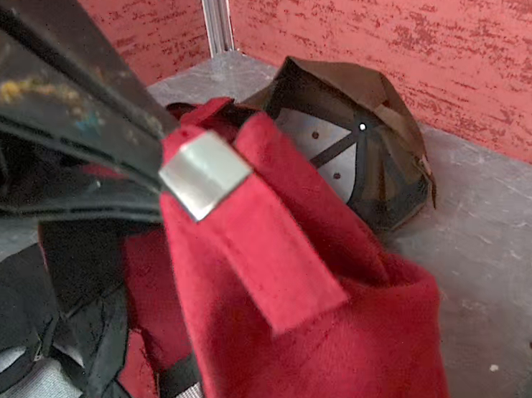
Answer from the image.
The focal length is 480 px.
**Report the depth value at the buckle at [204, 173]. No need to be exact.**
122 mm from the camera.

**will need to grip the buckle at [204, 173], how wide is it
No need to be exact.**
I'd estimate 18 mm.

